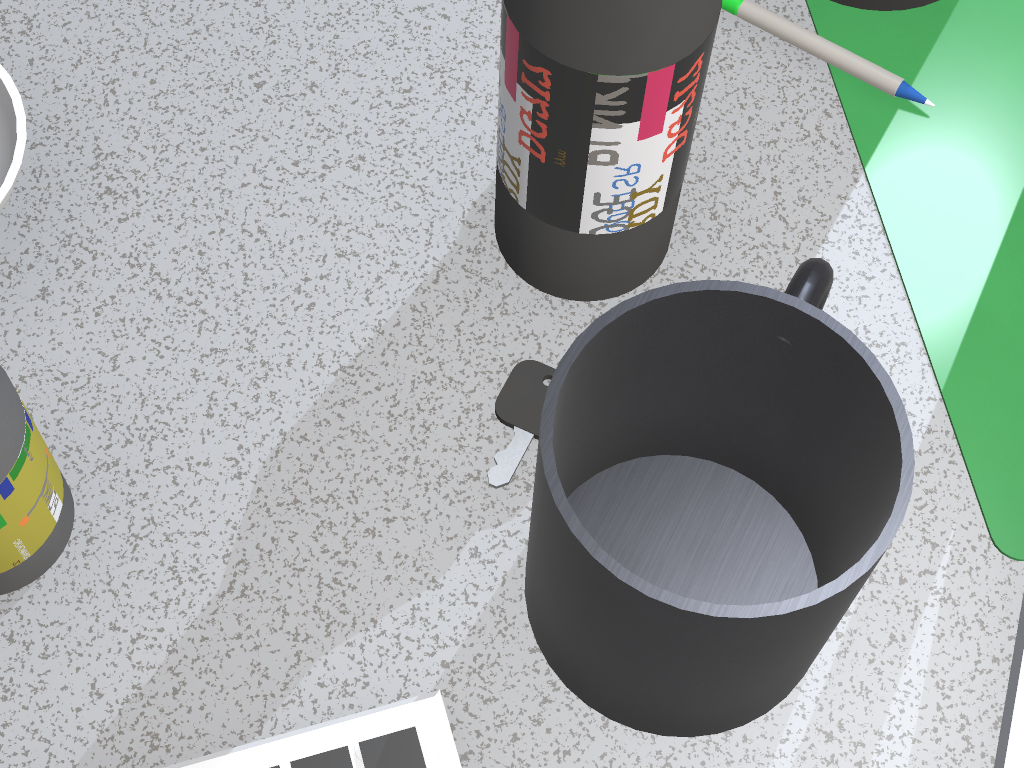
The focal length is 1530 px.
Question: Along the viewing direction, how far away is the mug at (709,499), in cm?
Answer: 46.8

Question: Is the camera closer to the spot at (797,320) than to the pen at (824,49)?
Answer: Yes

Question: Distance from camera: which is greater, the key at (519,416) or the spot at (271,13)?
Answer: spot at (271,13)

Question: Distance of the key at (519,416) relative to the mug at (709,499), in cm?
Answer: 6.5

